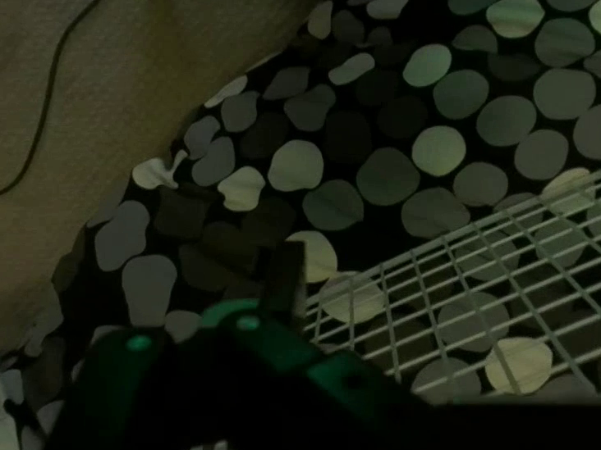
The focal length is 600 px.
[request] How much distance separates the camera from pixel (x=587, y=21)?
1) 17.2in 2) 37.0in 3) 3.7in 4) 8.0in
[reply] 1
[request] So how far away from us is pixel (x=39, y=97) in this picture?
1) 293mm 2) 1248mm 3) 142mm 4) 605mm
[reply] 2
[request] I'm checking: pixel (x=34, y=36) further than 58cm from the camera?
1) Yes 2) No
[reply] 1
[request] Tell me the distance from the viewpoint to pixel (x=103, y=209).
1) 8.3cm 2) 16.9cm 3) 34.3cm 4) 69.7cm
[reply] 4
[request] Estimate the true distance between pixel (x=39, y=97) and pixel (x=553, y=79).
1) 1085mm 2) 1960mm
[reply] 1
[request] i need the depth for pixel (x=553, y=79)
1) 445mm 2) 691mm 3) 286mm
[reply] 1
